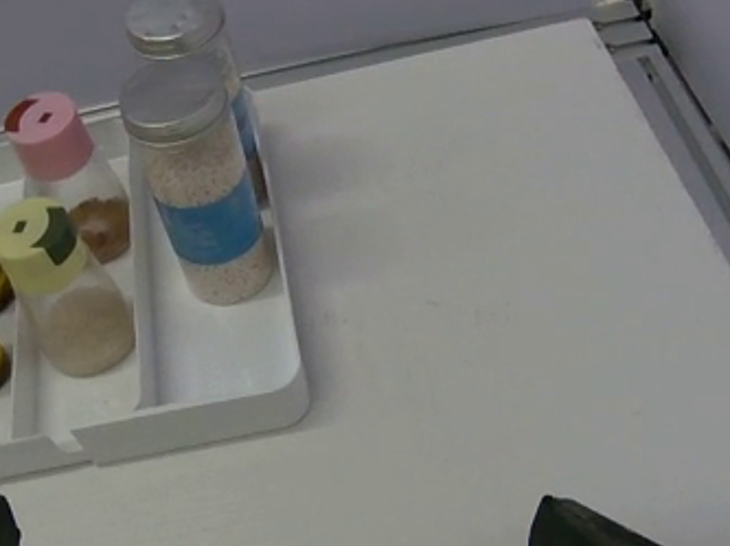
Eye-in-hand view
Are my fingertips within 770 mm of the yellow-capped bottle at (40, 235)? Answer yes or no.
Yes.
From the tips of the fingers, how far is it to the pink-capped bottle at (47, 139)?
Close to 42.7 cm.
